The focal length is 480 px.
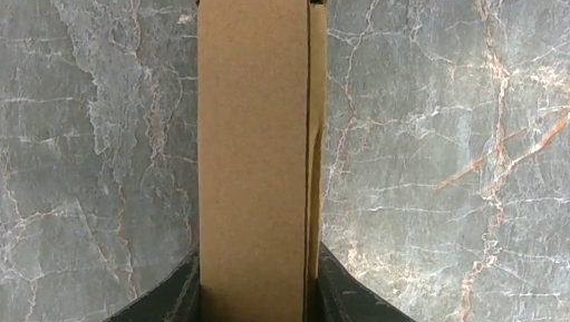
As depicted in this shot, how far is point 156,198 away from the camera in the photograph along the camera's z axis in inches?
7.25

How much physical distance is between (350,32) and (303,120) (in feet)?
0.293

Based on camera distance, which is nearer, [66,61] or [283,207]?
[283,207]

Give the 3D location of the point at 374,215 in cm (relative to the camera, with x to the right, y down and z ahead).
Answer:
(3.4, 2.1, 18.7)

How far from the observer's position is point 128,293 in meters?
0.189

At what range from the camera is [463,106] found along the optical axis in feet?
0.597

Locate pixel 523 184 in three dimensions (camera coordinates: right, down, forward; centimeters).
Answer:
(9.1, 0.9, 18.6)

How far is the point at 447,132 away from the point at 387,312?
0.361ft

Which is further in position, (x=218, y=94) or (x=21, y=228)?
(x=21, y=228)

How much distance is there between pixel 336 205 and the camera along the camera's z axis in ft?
0.609

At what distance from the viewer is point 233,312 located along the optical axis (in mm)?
104

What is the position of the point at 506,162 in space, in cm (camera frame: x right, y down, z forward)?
(8.4, 0.1, 18.5)

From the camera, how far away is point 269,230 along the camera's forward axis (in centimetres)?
10.2

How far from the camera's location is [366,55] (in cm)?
17.9

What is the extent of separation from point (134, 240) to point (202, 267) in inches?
3.65

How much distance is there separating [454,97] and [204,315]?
0.415 ft

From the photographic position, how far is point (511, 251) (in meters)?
0.189

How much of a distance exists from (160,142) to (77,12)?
5.5cm

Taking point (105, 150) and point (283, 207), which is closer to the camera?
point (283, 207)

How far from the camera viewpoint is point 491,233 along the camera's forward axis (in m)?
0.188

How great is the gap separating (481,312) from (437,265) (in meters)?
0.027
